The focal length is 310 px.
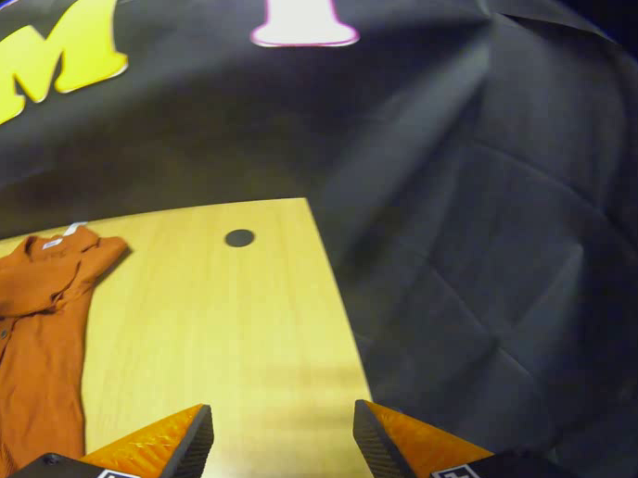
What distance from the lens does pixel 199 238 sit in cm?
53.5

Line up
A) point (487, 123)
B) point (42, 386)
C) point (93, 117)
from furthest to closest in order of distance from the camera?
1. point (487, 123)
2. point (93, 117)
3. point (42, 386)

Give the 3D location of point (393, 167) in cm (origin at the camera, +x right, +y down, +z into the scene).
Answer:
(16.5, -18.2, 63.1)

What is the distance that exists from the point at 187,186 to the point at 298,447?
1.879 ft

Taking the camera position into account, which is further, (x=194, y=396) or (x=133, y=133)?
(x=133, y=133)

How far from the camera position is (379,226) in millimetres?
711

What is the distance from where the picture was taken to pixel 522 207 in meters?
0.475

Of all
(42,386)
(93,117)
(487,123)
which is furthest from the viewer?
(487,123)

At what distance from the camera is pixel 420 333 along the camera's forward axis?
2.286 feet

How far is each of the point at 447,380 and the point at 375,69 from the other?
0.778 meters

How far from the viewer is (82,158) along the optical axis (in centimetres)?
44.3

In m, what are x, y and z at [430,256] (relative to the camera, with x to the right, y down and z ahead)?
(0.269, 0.039, 0.683)

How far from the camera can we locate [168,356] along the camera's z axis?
1.022ft

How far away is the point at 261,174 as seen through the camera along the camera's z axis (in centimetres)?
61.0

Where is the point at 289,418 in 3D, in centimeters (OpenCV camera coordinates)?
(-2.6, 21.1, 25.9)

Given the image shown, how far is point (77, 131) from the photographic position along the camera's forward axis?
395 mm

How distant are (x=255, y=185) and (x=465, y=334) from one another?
588mm

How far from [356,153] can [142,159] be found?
435 mm

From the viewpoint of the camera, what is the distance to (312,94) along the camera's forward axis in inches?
19.72

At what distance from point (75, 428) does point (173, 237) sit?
425 mm

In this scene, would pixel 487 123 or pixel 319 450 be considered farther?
pixel 487 123

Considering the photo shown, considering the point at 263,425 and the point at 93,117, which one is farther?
the point at 93,117

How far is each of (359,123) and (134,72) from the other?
436mm
